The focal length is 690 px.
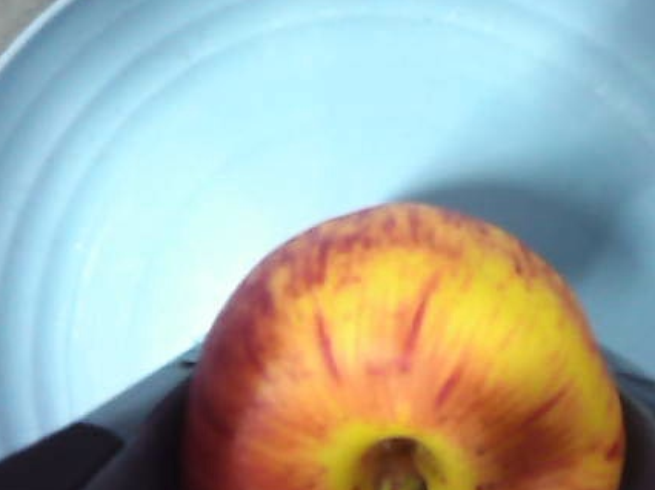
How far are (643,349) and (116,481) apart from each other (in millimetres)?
104

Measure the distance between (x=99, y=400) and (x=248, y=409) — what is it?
0.292ft

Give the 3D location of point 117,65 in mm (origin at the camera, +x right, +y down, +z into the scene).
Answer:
(-43, -38, 149)

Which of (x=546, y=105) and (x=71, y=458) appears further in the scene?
(x=546, y=105)

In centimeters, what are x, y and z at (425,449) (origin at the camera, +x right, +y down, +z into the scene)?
(1.2, 2.6, 8.7)

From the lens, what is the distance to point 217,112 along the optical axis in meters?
0.156

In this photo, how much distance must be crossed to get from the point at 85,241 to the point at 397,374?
0.333ft

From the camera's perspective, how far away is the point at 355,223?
95mm

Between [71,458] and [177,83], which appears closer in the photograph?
[71,458]

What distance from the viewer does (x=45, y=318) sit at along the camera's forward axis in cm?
16.4

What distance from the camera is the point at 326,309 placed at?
86mm

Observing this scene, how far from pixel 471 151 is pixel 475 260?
6.2 cm

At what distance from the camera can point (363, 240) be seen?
0.092 metres

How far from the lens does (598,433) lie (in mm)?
89

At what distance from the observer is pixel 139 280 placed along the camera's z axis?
0.533 ft

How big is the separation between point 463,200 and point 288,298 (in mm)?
69

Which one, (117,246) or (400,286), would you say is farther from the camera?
(117,246)

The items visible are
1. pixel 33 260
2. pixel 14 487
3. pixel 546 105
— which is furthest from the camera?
pixel 33 260

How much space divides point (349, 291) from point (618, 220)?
0.256 ft

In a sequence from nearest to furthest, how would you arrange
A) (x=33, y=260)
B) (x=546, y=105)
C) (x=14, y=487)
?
1. (x=14, y=487)
2. (x=546, y=105)
3. (x=33, y=260)

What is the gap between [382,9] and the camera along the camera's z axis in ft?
0.470

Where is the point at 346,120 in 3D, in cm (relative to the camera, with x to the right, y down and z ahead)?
(0.4, -2.7, 15.1)

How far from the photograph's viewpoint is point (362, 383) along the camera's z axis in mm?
84
